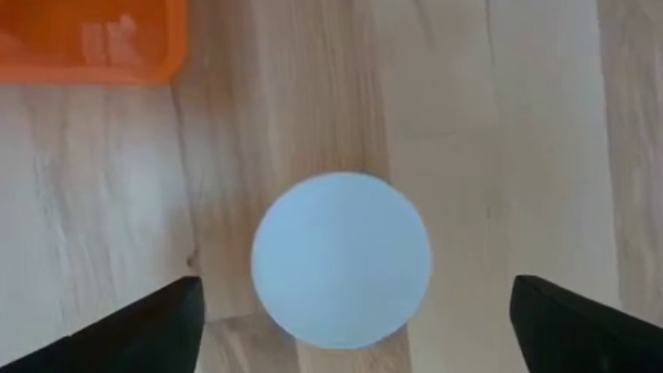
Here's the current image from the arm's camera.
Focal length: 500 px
The white cap at (339, 258) sits 4.8 inches from the camera.
The spot at pixel (395, 146) sits 7.5 inches from the camera.
The spot at pixel (407, 61) sits 7.5 inches from the camera.
The spot at pixel (595, 219) sits 7.8 inches from the camera.
